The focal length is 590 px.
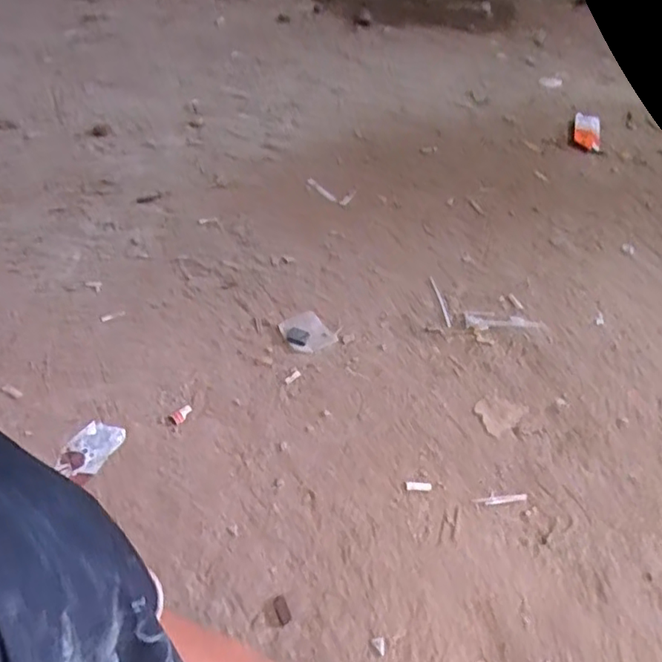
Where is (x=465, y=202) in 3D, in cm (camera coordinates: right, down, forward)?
(23.9, -22.9, 104.6)

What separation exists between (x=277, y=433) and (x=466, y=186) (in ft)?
2.001

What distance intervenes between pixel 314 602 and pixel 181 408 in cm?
29.0

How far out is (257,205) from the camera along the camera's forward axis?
1.013 metres

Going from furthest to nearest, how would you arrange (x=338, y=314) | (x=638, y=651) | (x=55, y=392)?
(x=338, y=314) > (x=55, y=392) > (x=638, y=651)

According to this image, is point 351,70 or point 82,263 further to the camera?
point 351,70

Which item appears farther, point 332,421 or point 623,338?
point 623,338

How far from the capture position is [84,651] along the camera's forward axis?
19.5 cm

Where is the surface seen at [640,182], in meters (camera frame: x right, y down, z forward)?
(0.568, -0.273, 1.079)

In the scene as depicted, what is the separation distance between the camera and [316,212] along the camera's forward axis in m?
1.006

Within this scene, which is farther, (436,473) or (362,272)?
(362,272)

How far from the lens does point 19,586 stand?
171 mm

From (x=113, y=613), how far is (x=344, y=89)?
49.28 inches

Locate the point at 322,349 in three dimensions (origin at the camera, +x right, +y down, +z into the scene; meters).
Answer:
(-0.012, 0.026, 0.810)

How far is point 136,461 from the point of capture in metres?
0.698

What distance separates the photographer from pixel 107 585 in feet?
0.658

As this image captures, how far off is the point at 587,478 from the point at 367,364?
0.301m

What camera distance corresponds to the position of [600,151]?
113.8 centimetres

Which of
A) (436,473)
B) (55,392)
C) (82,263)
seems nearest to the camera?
(436,473)

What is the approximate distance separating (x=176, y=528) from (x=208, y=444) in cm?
10.5

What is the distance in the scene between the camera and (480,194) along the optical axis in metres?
1.057

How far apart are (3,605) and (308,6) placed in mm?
1642

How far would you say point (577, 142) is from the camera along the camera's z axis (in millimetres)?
1137
